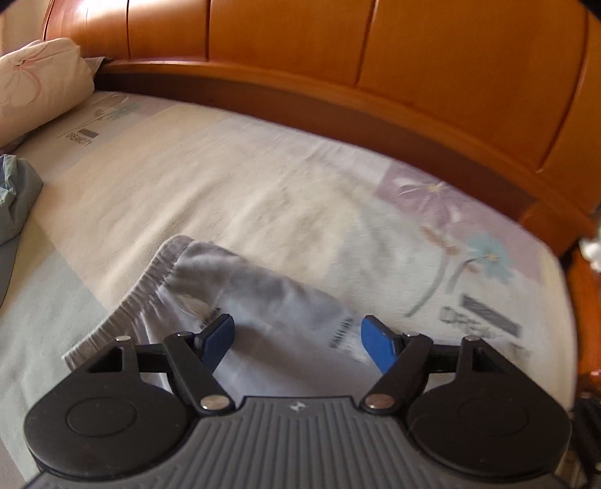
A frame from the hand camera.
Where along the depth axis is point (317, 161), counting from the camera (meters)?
0.307 meters

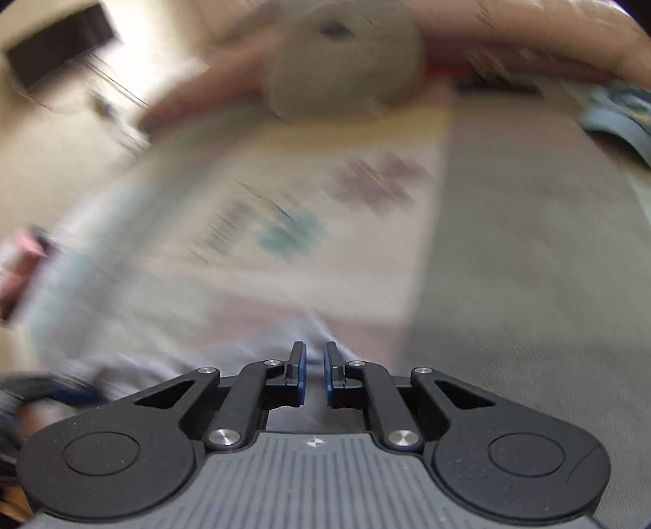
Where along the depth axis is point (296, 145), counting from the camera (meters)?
0.441 meters

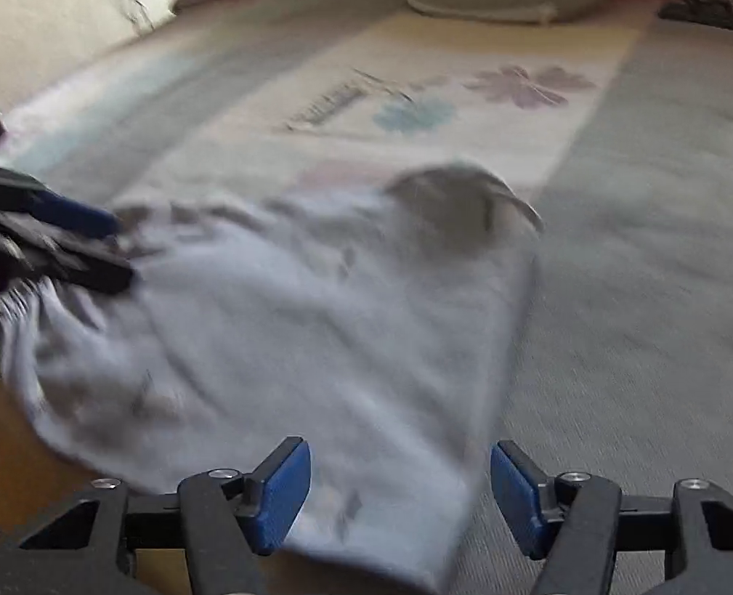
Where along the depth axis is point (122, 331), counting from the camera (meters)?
0.276 meters

